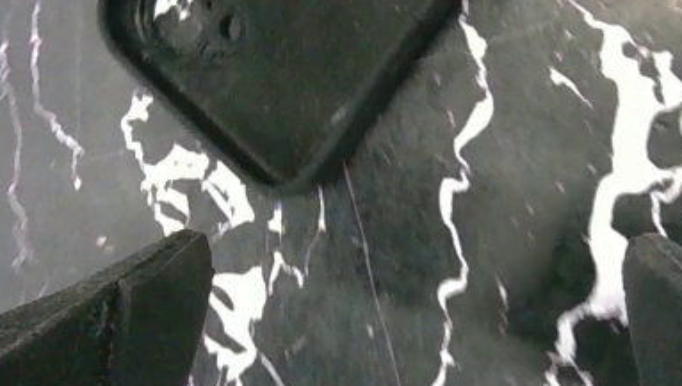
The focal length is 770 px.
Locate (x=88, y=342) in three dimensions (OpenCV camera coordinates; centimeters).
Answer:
(-3.2, 1.9, 10.6)

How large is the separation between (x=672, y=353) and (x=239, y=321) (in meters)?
0.13

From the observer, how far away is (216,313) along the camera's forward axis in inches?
8.52

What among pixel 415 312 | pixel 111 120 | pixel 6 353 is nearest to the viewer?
pixel 6 353

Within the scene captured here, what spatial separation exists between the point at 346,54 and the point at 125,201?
84mm

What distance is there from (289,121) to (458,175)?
0.04 m

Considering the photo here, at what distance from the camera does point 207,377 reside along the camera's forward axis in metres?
0.22

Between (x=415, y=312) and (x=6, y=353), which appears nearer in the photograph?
(x=6, y=353)

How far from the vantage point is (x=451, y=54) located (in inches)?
6.64

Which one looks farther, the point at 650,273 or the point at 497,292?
the point at 497,292

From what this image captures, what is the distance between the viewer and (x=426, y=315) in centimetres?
18.5

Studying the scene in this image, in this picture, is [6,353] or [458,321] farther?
[458,321]

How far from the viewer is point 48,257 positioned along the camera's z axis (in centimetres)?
24.4

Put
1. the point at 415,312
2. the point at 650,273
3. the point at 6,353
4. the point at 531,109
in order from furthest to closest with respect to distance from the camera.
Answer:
the point at 415,312 → the point at 531,109 → the point at 650,273 → the point at 6,353

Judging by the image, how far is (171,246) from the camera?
0.14 meters

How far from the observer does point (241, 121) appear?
0.645 ft

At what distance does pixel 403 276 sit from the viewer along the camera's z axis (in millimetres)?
186

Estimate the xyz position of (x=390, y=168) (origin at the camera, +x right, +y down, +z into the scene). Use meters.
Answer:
(0.012, -0.006, 0.181)

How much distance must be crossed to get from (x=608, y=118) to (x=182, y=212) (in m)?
0.12

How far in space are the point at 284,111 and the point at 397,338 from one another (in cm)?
6.2

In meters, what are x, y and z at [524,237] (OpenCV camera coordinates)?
(0.041, 0.010, 0.169)

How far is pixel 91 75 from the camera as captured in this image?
22.2 centimetres

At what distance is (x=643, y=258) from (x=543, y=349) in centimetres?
4.8
